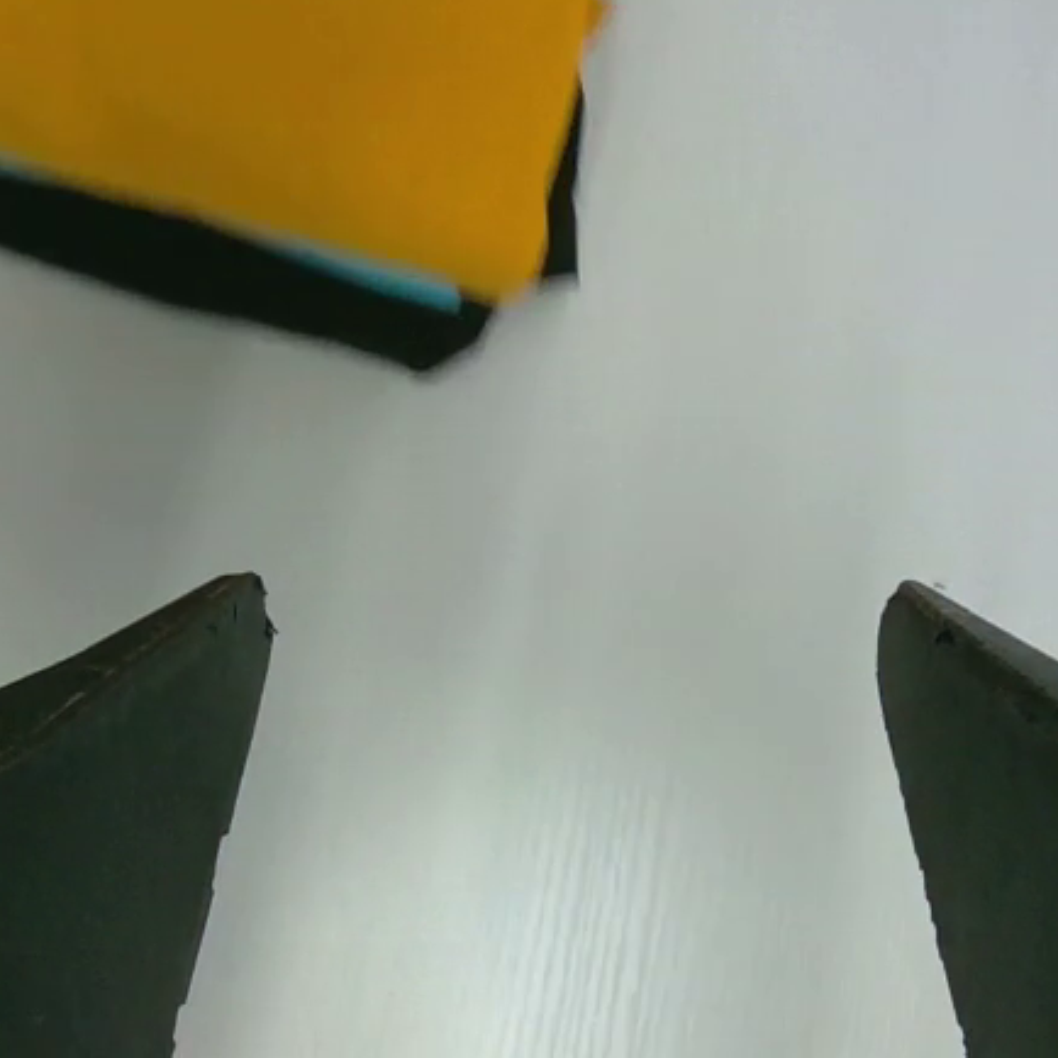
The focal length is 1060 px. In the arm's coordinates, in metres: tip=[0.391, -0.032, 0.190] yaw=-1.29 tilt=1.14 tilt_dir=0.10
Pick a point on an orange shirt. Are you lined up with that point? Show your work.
Orange shirt: pixel (71, 37)
Going straight down, the gripper lands at: (338, 670)
Offset right in the image ≈ -0.085 m
Offset up in the image ≈ 0.150 m
Image right, in the arm's axes = (cos(yaw), sin(yaw)) = (cos(-1.29), sin(-1.29)) = (0.277, -0.961)
Image up, in the arm's axes = (-sin(yaw), cos(yaw)) = (0.961, 0.277)
Move = offset right × image right + offset up × image up = -0.085 × (0.277, -0.961) + 0.150 × (0.961, 0.277) = (0.121, 0.123) m
Goal = tip + move = (0.391, -0.032) + (0.121, 0.123) = (0.512, 0.091) m
Length of the move = √(0.121² + 0.123²) = 0.173 m
Lined up (within 0.02 m)? 0.173 ≥ 0.02, so no
